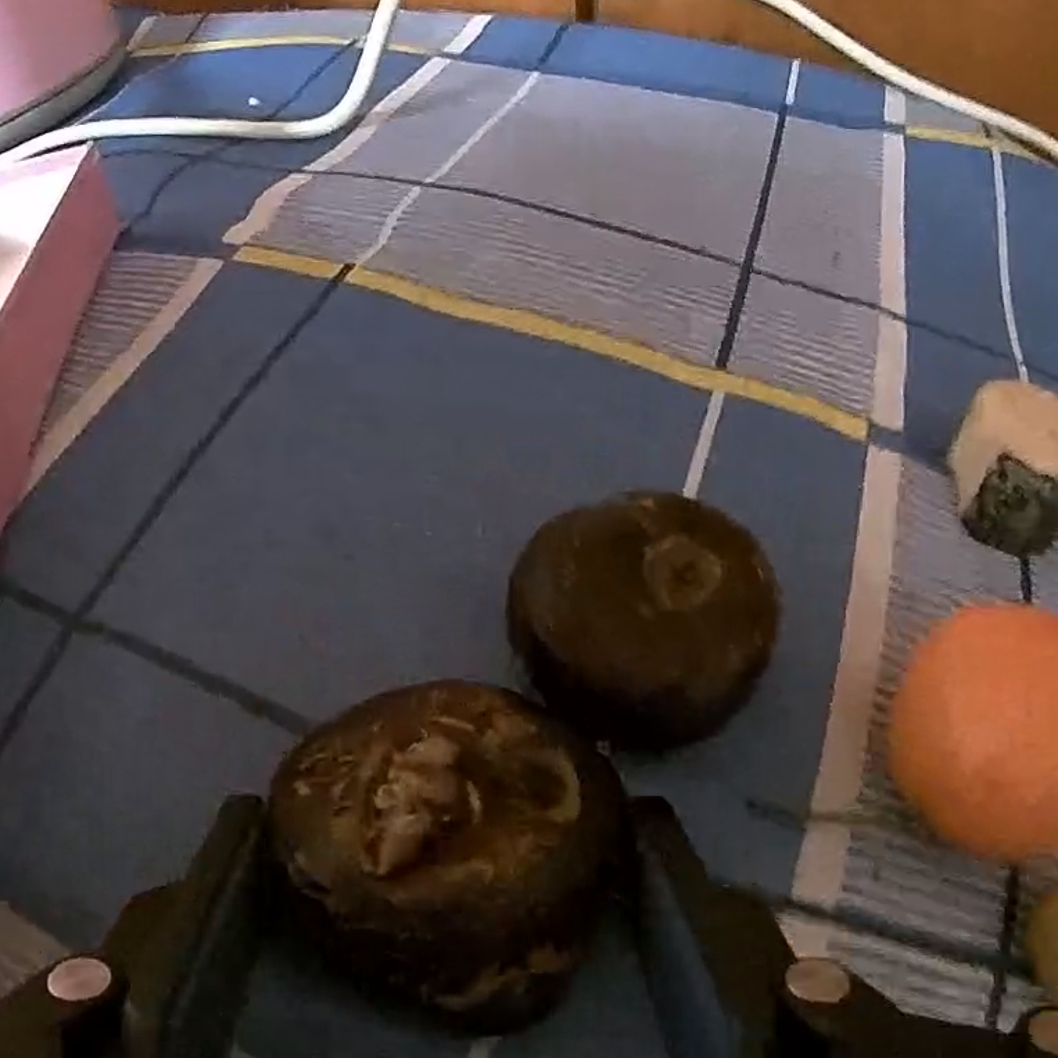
Looking at the blue plaid cloth seen at column 465, row 315 and the dark round fruit seen at column 451, row 856, the camera sits closer to the dark round fruit.
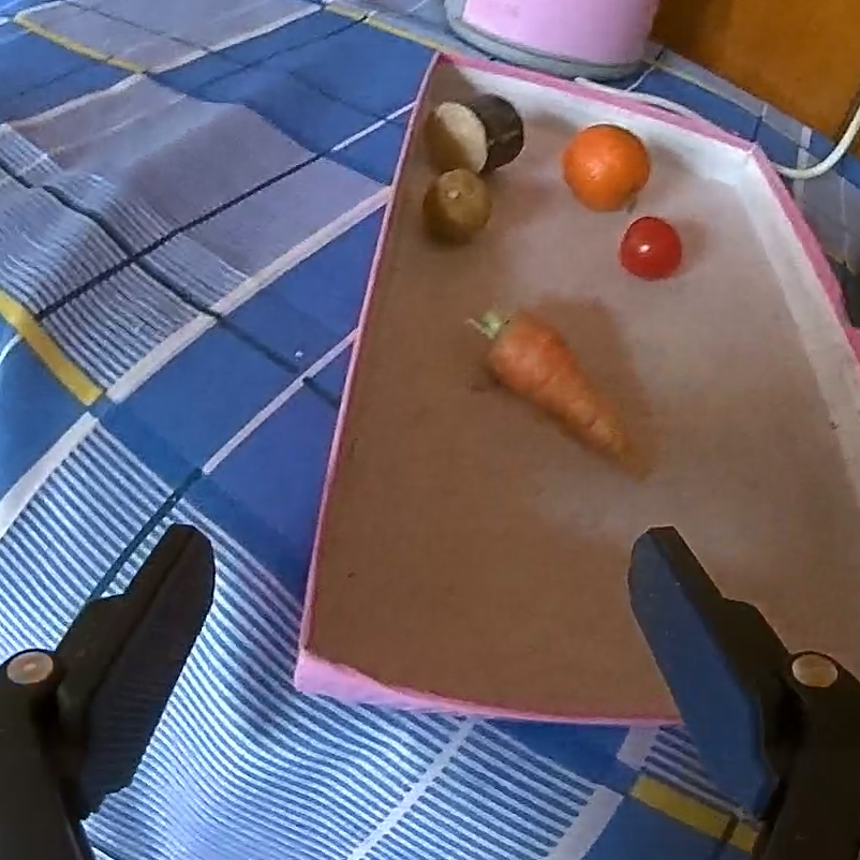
Looking at the kiwi seen at column 454, row 205 and the carrot seen at column 561, row 384, the camera sits closer to the carrot.
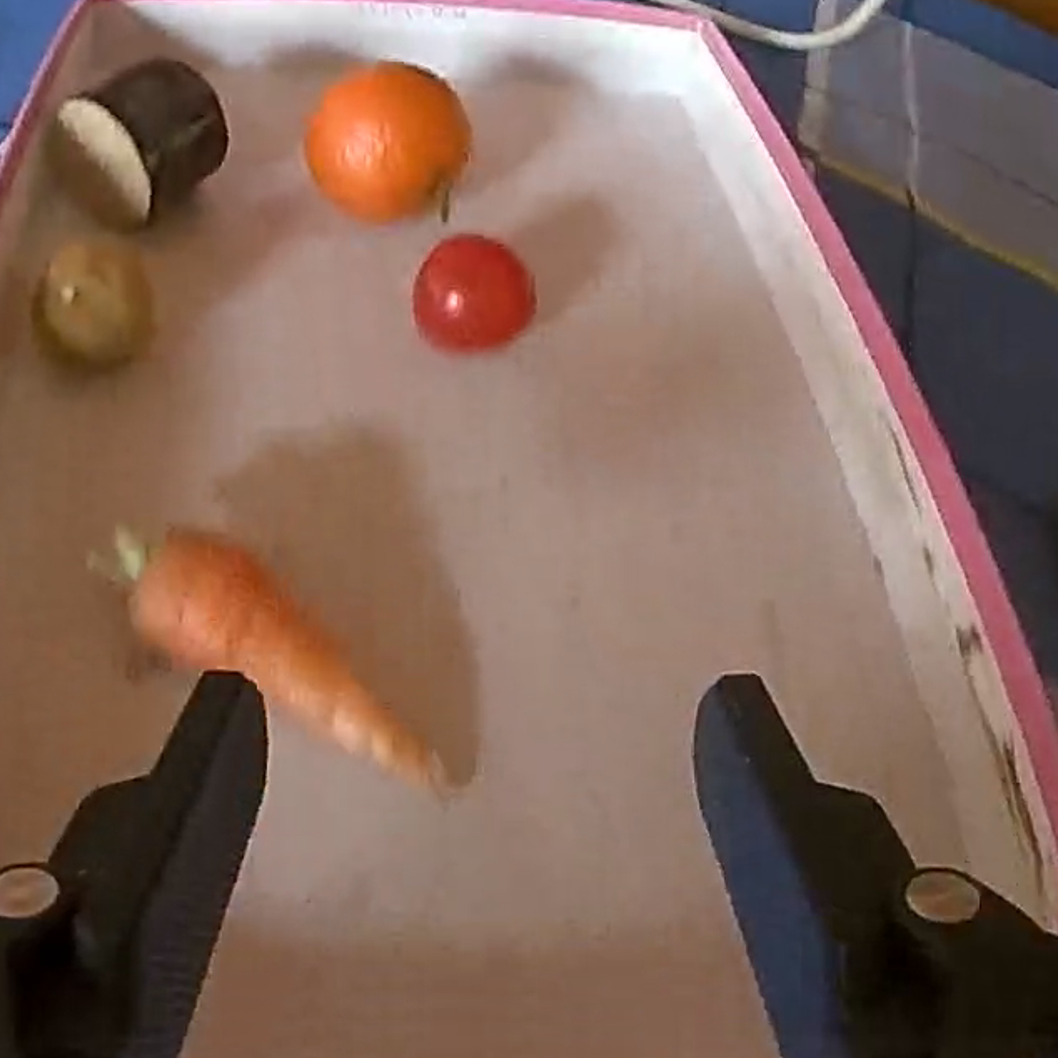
Looking at the pink-rimmed white tray seen at column 871, row 341 and the carrot seen at column 261, row 639, the camera sits closer to the carrot.
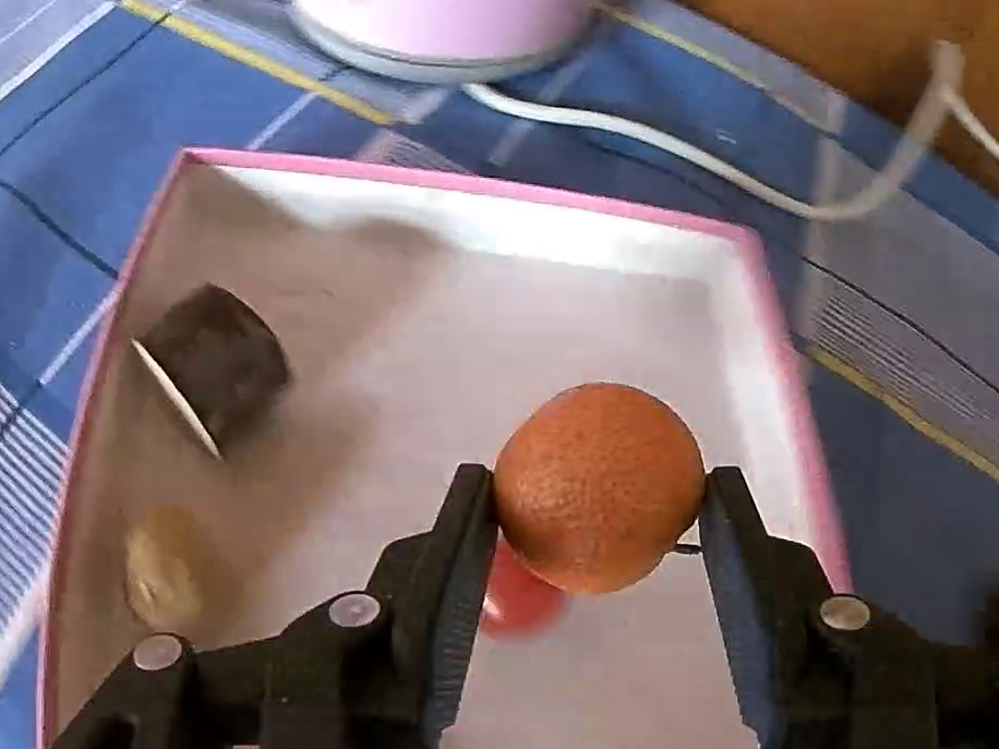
Looking at the pale beige fruit seen at column 163, row 572 and the red fruit seen at column 520, row 600, the camera sits closer to the pale beige fruit.
